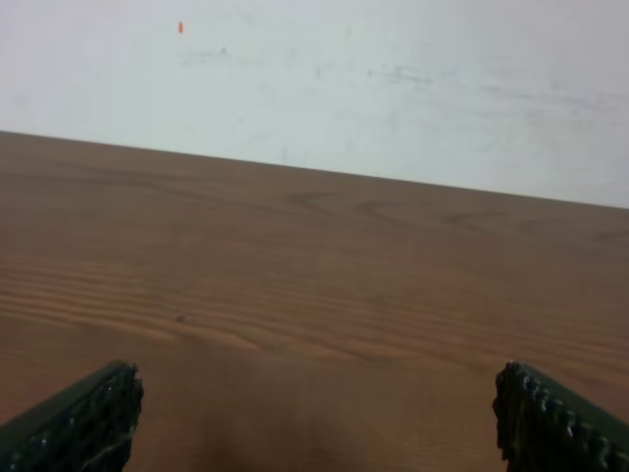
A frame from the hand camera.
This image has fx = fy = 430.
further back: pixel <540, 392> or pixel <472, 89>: Pixel <472, 89>.
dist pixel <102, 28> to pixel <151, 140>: 14.9 centimetres.
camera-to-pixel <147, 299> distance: 35.1 centimetres.
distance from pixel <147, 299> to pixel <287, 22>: 37.1 centimetres.
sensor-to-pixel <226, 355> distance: 31.0 centimetres.
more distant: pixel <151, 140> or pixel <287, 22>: Pixel <151, 140>.
